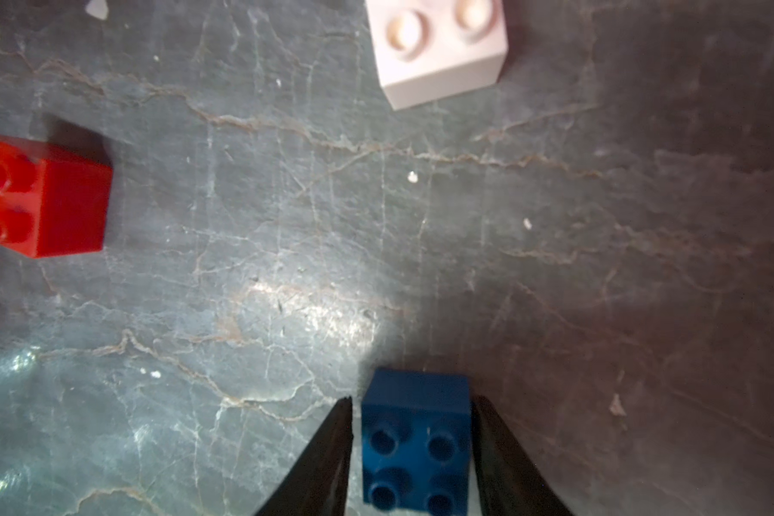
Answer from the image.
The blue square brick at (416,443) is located 1.2cm from the end effector's fingertips.
